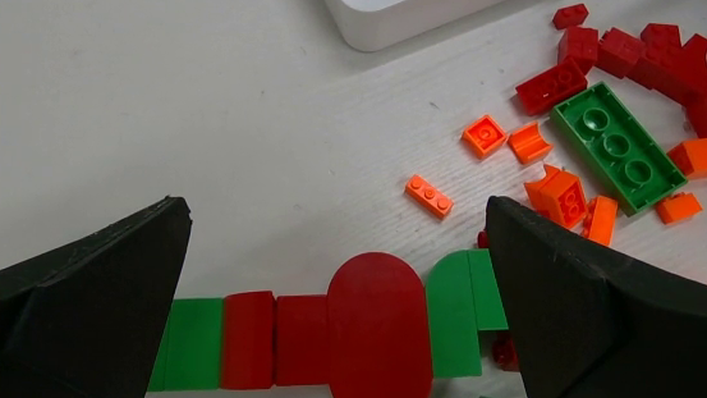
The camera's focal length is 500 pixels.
[INFO] the green brick at (x=628, y=161) width estimate: 3.4 cm
[INFO] larger camera distance the green lego at (x=449, y=296) or the green brick at (x=628, y=161): The green brick
[INFO] the green lego at (x=449, y=296) real width: 1.8 cm
[INFO] max dimension of the green lego at (x=449, y=296): 4.5 cm
